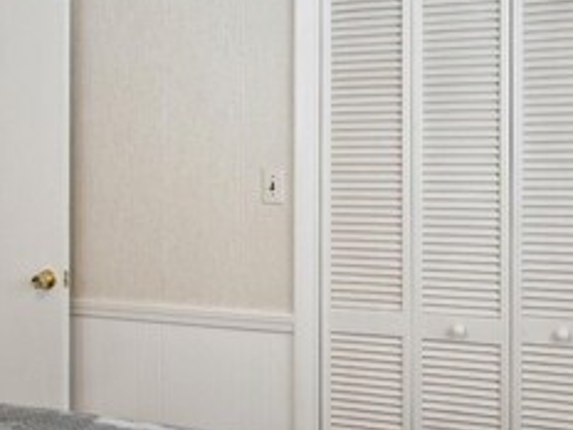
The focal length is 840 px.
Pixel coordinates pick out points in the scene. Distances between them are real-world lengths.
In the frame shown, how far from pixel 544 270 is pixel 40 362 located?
5.76 feet

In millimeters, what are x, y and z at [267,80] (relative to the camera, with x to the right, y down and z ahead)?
(-58, -444, 2749)

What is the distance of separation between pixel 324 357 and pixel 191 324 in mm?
480

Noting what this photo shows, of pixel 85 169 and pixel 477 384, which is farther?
pixel 85 169

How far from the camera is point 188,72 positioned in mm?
2870

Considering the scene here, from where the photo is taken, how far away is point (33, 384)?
9.95ft

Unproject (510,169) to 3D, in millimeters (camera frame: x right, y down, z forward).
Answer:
(671, -138, 2475)

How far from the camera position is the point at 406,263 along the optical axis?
262 centimetres

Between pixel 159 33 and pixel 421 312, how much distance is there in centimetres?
130

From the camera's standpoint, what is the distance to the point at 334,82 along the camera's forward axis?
268cm

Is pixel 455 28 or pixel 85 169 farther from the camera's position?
pixel 85 169

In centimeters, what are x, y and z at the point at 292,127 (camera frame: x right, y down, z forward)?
(2, -29, 271)

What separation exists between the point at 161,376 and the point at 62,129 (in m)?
0.93

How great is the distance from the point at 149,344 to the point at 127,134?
0.74 meters

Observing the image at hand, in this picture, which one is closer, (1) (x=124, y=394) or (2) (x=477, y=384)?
(2) (x=477, y=384)

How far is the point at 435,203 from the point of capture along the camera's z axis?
2575 mm

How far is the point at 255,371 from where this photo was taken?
2814 mm

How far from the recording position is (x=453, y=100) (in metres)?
2.53

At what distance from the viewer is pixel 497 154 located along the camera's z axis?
249cm

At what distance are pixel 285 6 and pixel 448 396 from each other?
1345mm

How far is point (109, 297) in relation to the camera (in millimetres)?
3043
